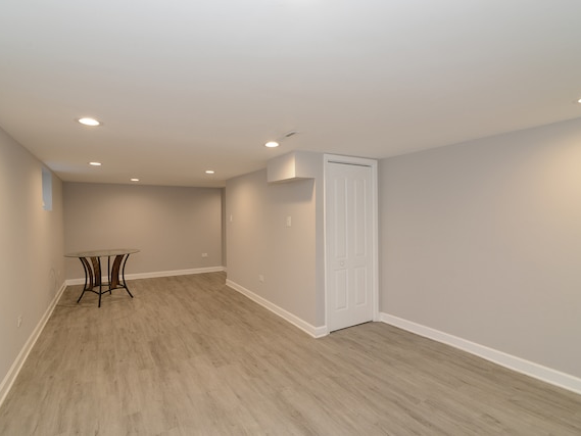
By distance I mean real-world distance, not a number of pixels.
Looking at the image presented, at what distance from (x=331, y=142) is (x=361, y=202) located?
3.99ft

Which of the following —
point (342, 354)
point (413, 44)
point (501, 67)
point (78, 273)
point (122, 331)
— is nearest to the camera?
point (413, 44)

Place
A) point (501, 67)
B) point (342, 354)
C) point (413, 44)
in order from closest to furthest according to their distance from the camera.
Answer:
point (413, 44) → point (501, 67) → point (342, 354)

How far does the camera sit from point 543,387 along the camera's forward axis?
8.45 feet

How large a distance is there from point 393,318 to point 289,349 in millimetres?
1572

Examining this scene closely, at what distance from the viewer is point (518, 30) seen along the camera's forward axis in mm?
1237

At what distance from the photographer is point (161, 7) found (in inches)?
41.1

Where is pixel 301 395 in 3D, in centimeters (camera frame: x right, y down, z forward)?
(9, 146, 245)

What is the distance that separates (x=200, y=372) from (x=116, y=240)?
5060mm

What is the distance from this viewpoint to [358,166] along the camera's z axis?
404cm

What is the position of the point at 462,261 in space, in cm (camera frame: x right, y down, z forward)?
(186, 48, 327)

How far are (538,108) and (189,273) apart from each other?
7131mm

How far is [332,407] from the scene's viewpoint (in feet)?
7.54

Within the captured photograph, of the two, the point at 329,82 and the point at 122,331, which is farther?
the point at 122,331

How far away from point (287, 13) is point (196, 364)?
3042mm

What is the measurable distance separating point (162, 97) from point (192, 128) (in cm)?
66

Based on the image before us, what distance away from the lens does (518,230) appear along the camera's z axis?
285 centimetres

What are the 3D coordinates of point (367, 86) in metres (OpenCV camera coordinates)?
(0.44, -0.77, 1.74)

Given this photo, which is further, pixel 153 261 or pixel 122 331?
pixel 153 261

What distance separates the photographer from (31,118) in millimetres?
2219

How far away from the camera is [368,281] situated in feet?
13.6

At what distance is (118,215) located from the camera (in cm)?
667

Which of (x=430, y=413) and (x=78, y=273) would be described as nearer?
(x=430, y=413)
